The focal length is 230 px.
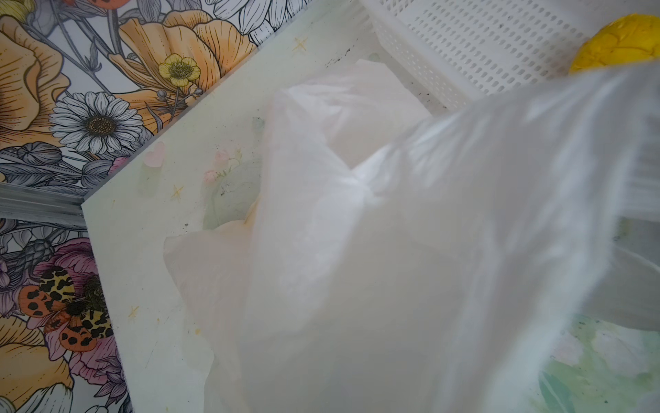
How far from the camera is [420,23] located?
358 millimetres

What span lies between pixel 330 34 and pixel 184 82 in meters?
0.28

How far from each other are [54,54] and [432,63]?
484 mm

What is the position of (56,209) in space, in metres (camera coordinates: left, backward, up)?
(0.524, -0.458, -0.021)

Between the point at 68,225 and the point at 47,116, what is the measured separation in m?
0.23

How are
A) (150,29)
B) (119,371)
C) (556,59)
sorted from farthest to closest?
(119,371), (150,29), (556,59)

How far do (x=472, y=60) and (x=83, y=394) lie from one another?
0.74m

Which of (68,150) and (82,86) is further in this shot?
(68,150)

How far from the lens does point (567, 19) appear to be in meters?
0.30

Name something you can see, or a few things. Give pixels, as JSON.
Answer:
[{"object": "yellow fruit", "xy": [621, 43]}]

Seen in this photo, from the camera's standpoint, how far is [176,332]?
1.183 ft

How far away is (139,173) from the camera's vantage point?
44.7 cm

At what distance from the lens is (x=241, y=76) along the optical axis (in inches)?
17.06

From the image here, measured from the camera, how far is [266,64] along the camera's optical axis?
0.42 m

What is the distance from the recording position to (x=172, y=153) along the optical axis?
437 millimetres

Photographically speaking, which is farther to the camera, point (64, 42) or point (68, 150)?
point (68, 150)

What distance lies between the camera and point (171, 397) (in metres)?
0.34

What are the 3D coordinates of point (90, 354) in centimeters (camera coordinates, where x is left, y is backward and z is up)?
(38.9, -39.1, -24.6)
